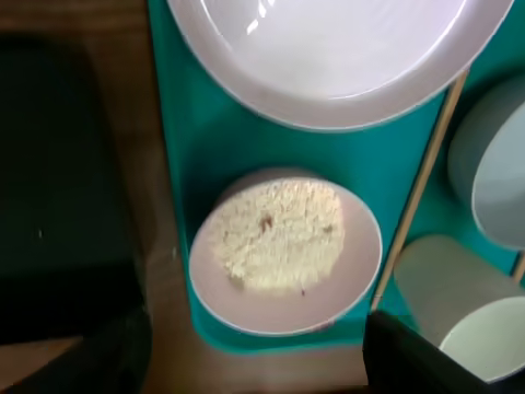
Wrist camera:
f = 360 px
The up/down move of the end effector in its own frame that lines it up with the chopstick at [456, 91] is 3.5 cm up.
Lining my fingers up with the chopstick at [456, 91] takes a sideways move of 12.5 cm to the right.
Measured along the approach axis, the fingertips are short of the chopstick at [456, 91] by 15.9 cm.
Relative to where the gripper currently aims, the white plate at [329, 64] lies 4.1 cm to the right and 5.2 cm up.
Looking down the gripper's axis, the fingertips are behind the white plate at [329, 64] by 14.8 cm.
